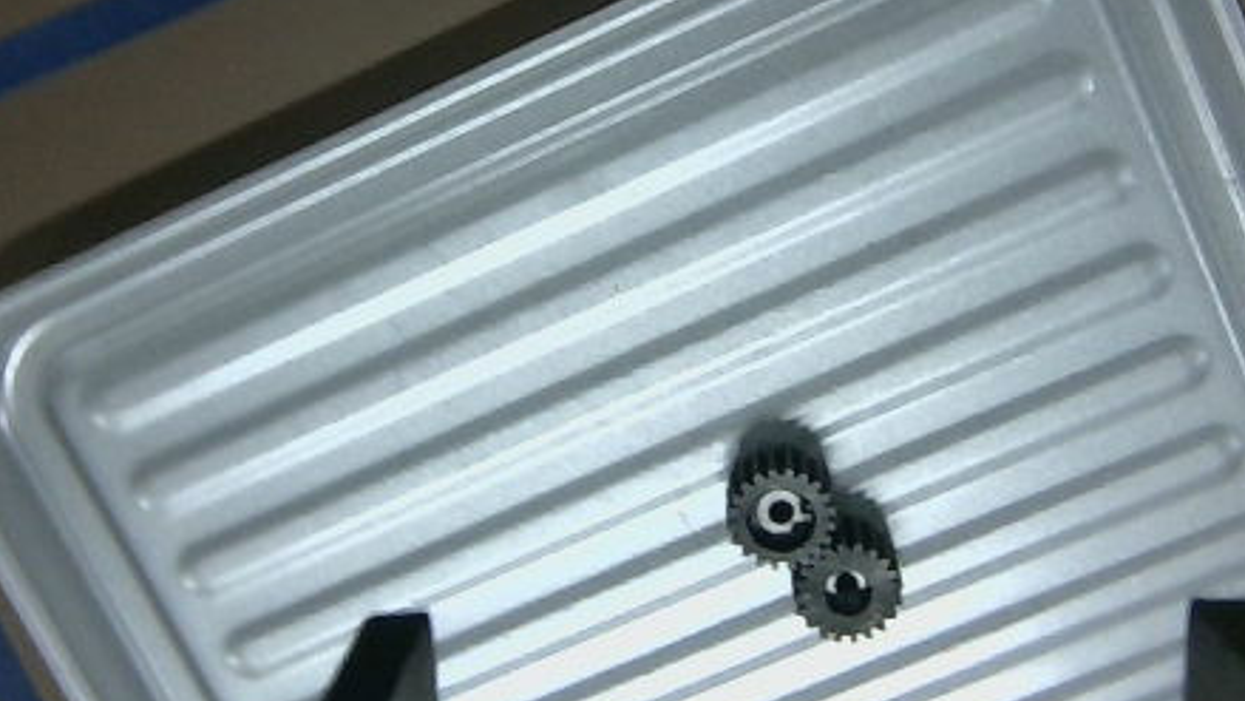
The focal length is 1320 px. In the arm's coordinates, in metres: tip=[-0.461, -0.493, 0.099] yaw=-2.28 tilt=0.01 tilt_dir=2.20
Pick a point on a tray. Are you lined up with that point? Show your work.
Tray: pixel (931, 183)
Going straight down, the gripper lands at: (769, 398)
Error right in the image ≈ 0.032 m
Error up in the image ≈ 0.043 m
Image right, in the arm's axes = (cos(yaw), sin(yaw)) = (cos(-2.28), sin(-2.28)) = (-0.651, -0.759)
Image up, in the arm's axes = (-sin(yaw), cos(yaw)) = (0.759, -0.651)
Move = error right * image right + error up * image up = 0.032 * (-0.651, -0.759) + 0.043 * (0.759, -0.651) = (0.012, -0.052) m
New position = tip + move = (-0.461, -0.493) + (0.012, -0.052) = (-0.449, -0.545) m
Length of the move = sqrt(0.012^2 + (-0.052)^2) = 0.053 m
Lined up (within 0.02 m)? 0.053 >= 0.02, so no
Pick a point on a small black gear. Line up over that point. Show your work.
Small black gear: pixel (778, 503)
Going straight down, the gripper lands at: (769, 398)
Error right in the image ≈ 0.001 m
Error up in the image ≈ -0.020 m
Image right, in the arm's axes = (cos(yaw), sin(yaw)) = (cos(-2.28), sin(-2.28)) = (-0.651, -0.759)
Image up, in the arm's axes = (-sin(yaw), cos(yaw)) = (0.759, -0.651)
Move = error right * image right + error up * image up = 0.001 * (-0.651, -0.759) + (-0.020) * (0.759, -0.651) = (-0.016, 0.012) m
New position = tip + move = (-0.461, -0.493) + (-0.016, 0.012) = (-0.477, -0.481) m
Length of the move = sqrt((-0.016)^2 + 0.012^2) = 0.02000 m
Already lined up (within 0.02 m)? 0.02000 >= 0.02, so no
